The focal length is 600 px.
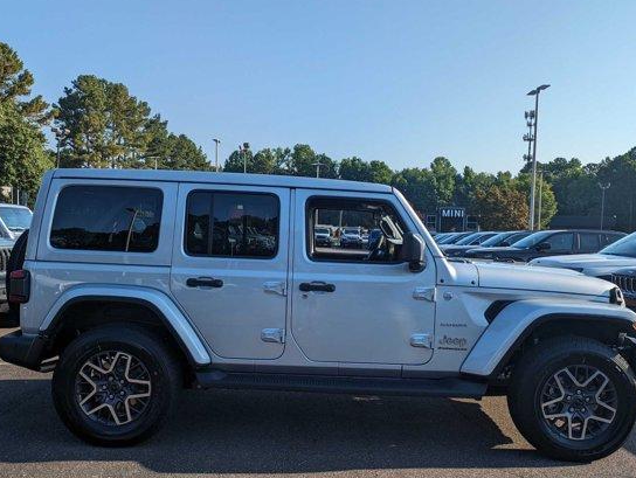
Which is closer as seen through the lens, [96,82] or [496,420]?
[496,420]

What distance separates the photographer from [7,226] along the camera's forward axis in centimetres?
1063

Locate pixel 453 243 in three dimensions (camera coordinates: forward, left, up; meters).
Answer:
(25.41, -5.74, -0.20)

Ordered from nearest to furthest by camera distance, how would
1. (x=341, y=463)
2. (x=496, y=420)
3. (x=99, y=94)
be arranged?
(x=341, y=463)
(x=496, y=420)
(x=99, y=94)

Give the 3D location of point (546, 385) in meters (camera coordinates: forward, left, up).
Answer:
(4.37, -1.68, -1.08)

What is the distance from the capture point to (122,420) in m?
4.47

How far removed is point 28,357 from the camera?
4.54m

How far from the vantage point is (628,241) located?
1030 cm

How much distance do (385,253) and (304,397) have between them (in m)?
2.01

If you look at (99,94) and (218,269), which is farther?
(99,94)

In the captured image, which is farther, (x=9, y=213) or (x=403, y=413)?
(x=9, y=213)

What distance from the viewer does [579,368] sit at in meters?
4.45

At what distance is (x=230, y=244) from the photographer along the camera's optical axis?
463 centimetres

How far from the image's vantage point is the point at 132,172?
4.77 m

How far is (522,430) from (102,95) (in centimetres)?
6498

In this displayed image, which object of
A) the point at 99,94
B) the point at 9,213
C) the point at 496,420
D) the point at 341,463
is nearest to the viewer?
the point at 341,463

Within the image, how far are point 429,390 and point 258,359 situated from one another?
4.26ft

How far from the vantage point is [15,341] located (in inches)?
182

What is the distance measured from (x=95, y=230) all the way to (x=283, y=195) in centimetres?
148

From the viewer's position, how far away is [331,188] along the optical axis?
4721 millimetres

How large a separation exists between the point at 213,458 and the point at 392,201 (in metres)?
2.33

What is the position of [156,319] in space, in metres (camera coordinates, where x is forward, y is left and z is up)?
(4.61, 1.24, -0.62)

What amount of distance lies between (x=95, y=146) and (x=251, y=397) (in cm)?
6172
